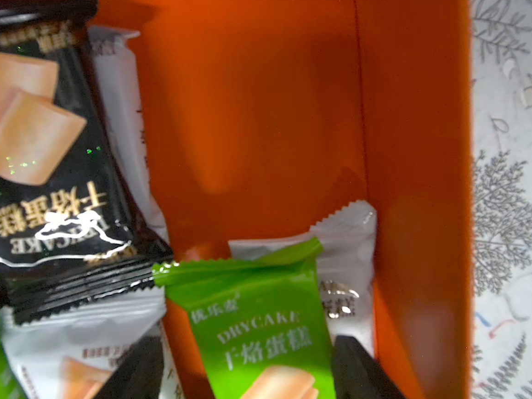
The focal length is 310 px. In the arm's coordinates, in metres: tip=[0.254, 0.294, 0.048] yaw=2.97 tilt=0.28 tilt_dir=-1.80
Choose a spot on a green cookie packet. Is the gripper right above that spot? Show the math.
Green cookie packet: at (264, 379)
Going straight down, the gripper lands at: (249, 343)
Error right in the image ≈ 0.005 m
Error up in the image ≈ -0.013 m
Image right, in the arm's axes = (cos(yaw), sin(yaw)) = (cos(2.97), sin(2.97)) = (-0.985, 0.171)
Image up, in the arm's axes = (-sin(yaw), cos(yaw)) = (-0.171, -0.985)
Move = error right × image right + error up × image up = 0.005 × (-0.985, 0.171) + (-0.013) × (-0.171, -0.985) = (-0.003, 0.014) m
Goal = tip + move = (0.254, 0.294) + (-0.003, 0.014) = (0.251, 0.308) m
Distance to move = √((-0.003)² + 0.014²) = 0.014 m
Lined up (within 0.02 m)? 0.014 < 0.02, so yes
